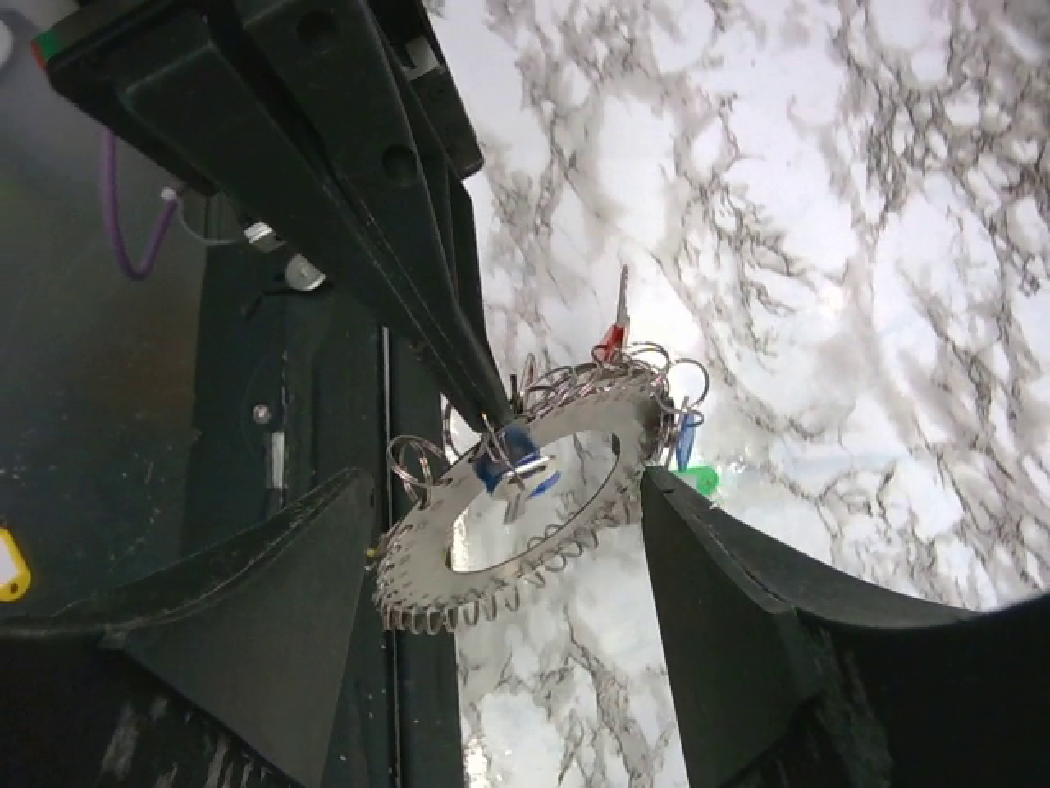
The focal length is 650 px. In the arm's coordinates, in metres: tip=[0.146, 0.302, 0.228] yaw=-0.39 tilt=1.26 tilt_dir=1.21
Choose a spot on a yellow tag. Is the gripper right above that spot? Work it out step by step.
Yellow tag: pixel (17, 578)
Spot straight below the gripper: (561, 584)
Error right in the picture ≈ -0.330 m
Error up in the picture ≈ 0.009 m
Picture right, in the arm's axes = (cos(yaw), sin(yaw)) = (cos(-0.39), sin(-0.39)) = (0.925, -0.380)
Picture up, in the arm's axes = (-sin(yaw), cos(yaw)) = (0.380, 0.925)
Move = error right × picture right + error up × picture up = -0.330 × (0.925, -0.380) + 0.009 × (0.380, 0.925) = (-0.302, 0.134) m
Target = tip + move = (0.146, 0.302) + (-0.302, 0.134) = (-0.156, 0.436) m
Distance to move = √((-0.302)² + 0.134²) = 0.330 m
Lined up (within 0.02 m)? 0.330 ≥ 0.02, so no
